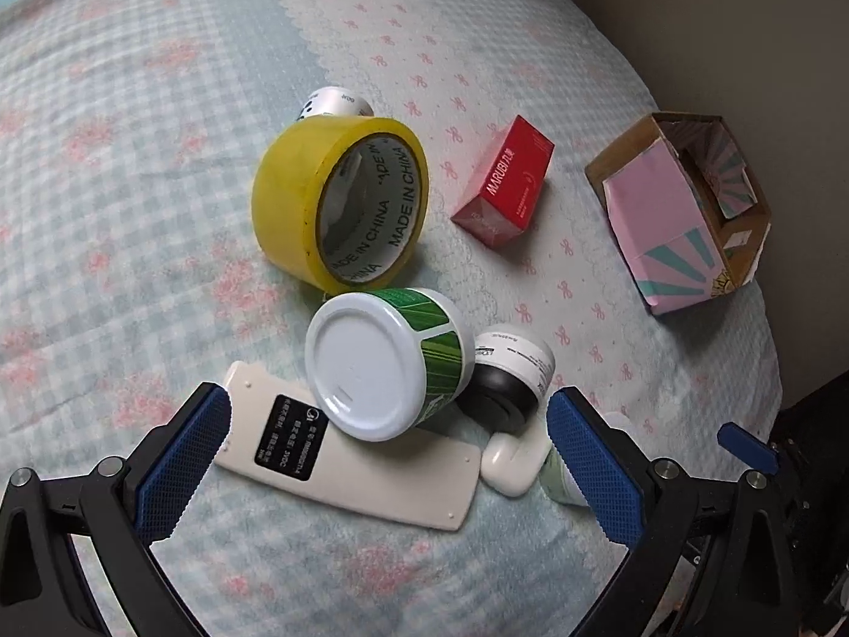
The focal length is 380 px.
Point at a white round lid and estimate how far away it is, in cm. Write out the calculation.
Location: (364, 363)
Edge pixels: (344, 293), (385, 440)
Apparent span = √((385 - 344)² + (440 - 293)²) = 153 px
Real span ≈ 6.9 cm
Distance = focal length · real span / apparent span = 380 · 6.9 / 153 = 17.1 cm
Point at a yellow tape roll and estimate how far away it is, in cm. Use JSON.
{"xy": [314, 219], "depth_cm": 15.7}
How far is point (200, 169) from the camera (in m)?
0.22
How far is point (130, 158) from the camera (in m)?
0.20
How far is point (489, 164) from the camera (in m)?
0.26
